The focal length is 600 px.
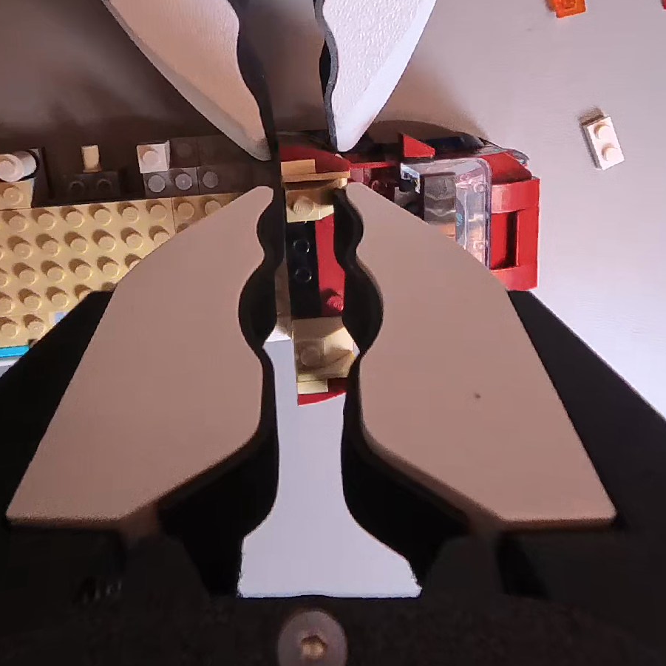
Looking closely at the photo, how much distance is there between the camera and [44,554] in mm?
64

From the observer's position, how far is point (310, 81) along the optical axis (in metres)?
0.177

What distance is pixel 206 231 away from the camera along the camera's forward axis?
0.352ft

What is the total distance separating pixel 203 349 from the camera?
85mm

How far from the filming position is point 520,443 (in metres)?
0.076

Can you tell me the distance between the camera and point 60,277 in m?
0.173

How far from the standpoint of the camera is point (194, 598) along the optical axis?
0.199 feet

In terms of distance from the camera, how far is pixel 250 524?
81 millimetres

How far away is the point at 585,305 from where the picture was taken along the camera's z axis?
0.219 metres
